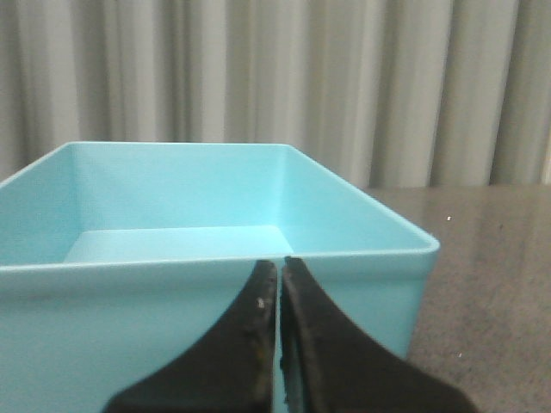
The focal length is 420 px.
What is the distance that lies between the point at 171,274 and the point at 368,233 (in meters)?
0.14

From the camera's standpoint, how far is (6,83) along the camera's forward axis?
0.55 meters

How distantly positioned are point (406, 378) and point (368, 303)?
0.15m

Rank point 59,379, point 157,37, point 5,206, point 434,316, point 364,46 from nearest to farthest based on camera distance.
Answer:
point 59,379 → point 5,206 → point 434,316 → point 157,37 → point 364,46

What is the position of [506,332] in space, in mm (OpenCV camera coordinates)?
(180, 112, 335)

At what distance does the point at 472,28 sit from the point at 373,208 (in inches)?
24.55

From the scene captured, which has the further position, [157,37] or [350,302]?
[157,37]

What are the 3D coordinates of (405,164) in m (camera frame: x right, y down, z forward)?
(0.233, -0.044, 0.763)

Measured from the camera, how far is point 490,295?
0.39 meters

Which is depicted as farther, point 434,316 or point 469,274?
point 469,274

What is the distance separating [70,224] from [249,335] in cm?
38.6

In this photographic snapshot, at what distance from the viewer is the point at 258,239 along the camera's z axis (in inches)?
18.03

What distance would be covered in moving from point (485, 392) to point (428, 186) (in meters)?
0.56

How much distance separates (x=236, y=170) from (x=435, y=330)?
24.7cm

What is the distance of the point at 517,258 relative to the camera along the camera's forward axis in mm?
483

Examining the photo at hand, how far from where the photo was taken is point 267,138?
68.5 centimetres

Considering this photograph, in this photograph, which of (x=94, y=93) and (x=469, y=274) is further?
(x=94, y=93)

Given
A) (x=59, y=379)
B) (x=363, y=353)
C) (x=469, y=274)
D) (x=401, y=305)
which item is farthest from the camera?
(x=469, y=274)

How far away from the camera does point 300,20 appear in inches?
24.46

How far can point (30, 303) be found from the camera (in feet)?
0.54

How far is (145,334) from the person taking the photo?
180mm

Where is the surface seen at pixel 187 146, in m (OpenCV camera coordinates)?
(-0.092, -0.044, 0.442)

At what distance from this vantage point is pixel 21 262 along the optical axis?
0.29m
